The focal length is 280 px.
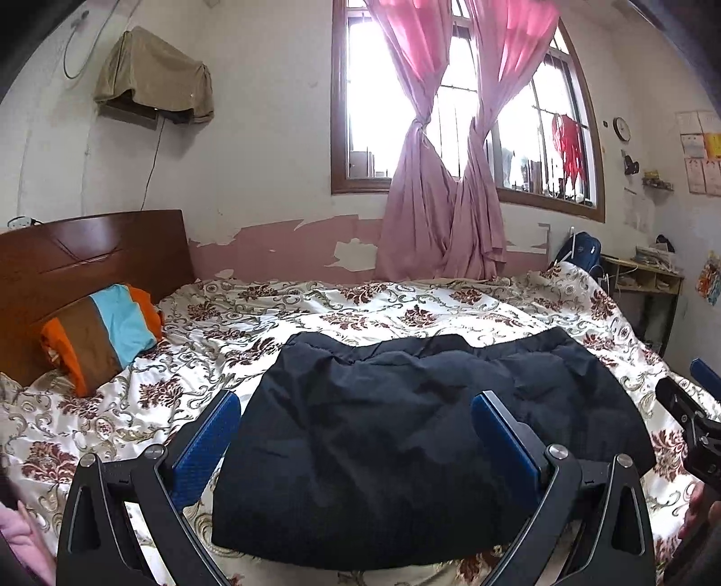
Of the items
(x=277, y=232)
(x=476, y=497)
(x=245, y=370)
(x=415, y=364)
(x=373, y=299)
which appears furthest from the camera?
(x=277, y=232)

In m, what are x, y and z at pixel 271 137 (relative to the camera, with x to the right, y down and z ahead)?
(-0.453, -0.943, 1.226)

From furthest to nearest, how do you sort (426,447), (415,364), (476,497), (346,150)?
(346,150) > (415,364) > (426,447) > (476,497)

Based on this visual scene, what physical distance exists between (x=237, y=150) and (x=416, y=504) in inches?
65.18

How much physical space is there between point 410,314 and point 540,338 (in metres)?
0.593

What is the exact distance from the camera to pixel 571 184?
1211 mm

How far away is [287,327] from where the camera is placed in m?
0.742

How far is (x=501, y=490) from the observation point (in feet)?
0.589

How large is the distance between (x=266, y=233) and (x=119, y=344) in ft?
3.164

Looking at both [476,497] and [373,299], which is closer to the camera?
[476,497]

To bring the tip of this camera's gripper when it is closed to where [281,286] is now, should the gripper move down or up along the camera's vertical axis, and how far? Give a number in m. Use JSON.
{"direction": "up", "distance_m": 0.154}

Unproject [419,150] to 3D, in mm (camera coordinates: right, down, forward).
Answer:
(316, -810, 1187)

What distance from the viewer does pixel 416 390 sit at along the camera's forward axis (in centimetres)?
28.3

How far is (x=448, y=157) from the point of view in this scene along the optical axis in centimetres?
124.4

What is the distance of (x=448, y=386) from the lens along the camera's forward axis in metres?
0.279

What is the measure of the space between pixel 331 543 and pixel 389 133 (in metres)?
1.577

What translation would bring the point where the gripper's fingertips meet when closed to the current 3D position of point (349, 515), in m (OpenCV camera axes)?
(-0.005, 0.133, 0.056)

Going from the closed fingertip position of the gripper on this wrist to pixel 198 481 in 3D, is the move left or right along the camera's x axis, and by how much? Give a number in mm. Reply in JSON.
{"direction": "left", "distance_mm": 51}

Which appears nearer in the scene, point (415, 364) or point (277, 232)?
point (415, 364)

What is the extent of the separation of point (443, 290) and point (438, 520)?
1.073 metres

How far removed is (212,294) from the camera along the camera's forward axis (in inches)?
47.96

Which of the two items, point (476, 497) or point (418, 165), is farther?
point (418, 165)

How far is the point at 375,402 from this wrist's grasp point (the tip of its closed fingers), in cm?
14.5

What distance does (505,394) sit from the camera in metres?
0.255

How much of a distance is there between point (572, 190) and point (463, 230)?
0.913m

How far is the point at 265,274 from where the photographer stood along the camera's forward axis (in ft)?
4.814

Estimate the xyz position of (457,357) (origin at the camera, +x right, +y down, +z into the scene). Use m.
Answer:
(0.123, 0.053, 0.319)
